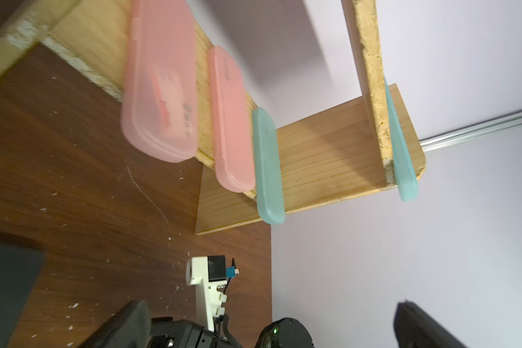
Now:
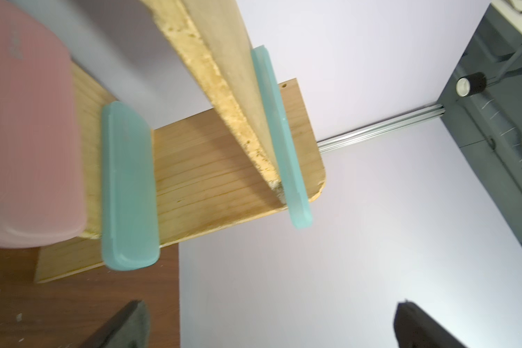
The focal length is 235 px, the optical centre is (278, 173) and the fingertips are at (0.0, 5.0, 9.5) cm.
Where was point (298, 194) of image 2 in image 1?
[408, 169]
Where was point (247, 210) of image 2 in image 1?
[354, 189]
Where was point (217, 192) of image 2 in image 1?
[327, 175]
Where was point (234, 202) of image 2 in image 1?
[342, 182]
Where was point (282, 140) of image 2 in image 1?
[395, 128]
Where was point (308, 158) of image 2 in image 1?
[410, 147]
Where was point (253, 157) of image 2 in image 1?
[380, 136]
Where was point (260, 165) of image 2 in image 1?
[382, 143]
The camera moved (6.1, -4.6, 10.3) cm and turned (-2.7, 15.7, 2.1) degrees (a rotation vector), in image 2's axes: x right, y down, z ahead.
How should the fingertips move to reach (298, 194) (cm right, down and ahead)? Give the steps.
Match in image 1: (408, 169)
Lens distortion: small
Without the rotation = (408, 169) rotated by (2.7, -15.7, -2.1) degrees = (333, 156)
Parallax in y = 156 - 194 = -38 px
Pixels from centre = 156 - 173 = -17 px
Depth = (focal length * move down - pixels from centre * move ahead) / parallax = (235 * (-4.6) - (-17) * 10.3) / (-38) = (-1081 - (-175.1)) / (-38) = -905.9 / (-38) = 23.8 cm
Right of the camera ~ 1.9 cm
Down from the camera ~ 2.0 cm
Offset = (right, down, depth) - fingertips = (1.9, 2.0, 23.8) - (0.0, 5.0, 9.5) = (1.9, -3.0, 14.3) cm
Between the fingers? no
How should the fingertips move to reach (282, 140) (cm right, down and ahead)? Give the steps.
Match in image 1: (395, 128)
Lens distortion: small
Without the rotation = (395, 128) rotated by (2.7, -15.7, -2.1) degrees = (322, 118)
Parallax in x = 322 - 282 = 40 px
Pixels from centre = 322 - 278 = 44 px
Depth = (focal length * move right - pixels from centre * move ahead) / parallax = (235 * 6.1 - 44 * 10.3) / 40 = (1433.5 - 453.2) / 40 = 980.3 / 40 = 24.5 cm
Right of the camera ~ 0.3 cm
Down from the camera ~ -3.2 cm
Offset = (right, down, depth) - fingertips = (0.3, -3.2, 24.5) - (0.0, 5.0, 9.5) = (0.3, -8.2, 15.0) cm
Between the fingers? no
